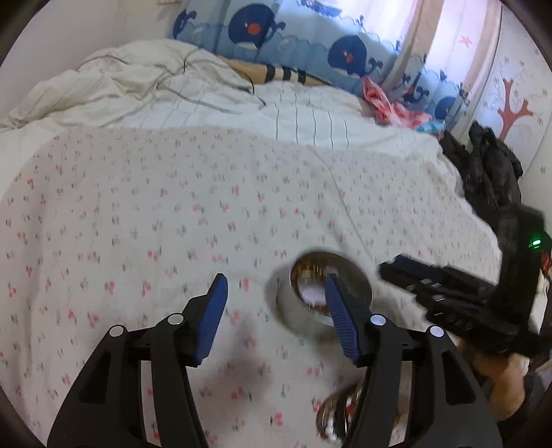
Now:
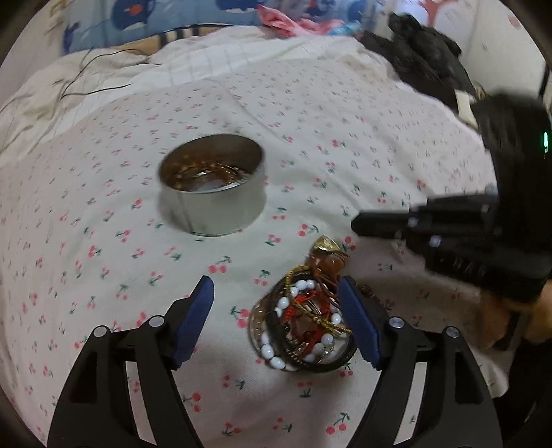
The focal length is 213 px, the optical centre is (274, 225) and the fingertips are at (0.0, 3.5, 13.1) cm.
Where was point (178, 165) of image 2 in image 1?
[298, 270]
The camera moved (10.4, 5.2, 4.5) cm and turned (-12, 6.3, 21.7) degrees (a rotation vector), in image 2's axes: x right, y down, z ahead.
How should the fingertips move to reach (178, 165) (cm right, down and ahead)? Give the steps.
Same point in image 1: (298, 270)
Lens distortion: too large to triangulate
Estimated depth ~ 19.5 cm
Right of the camera ~ -9.7 cm
Down from the camera ~ -6.0 cm
Offset = (right, down, depth) - fingertips = (-9.7, -6.0, 19.5) - (0.0, 3.5, 13.1) = (-9.7, -9.5, 6.4) cm
Between the fingers? no
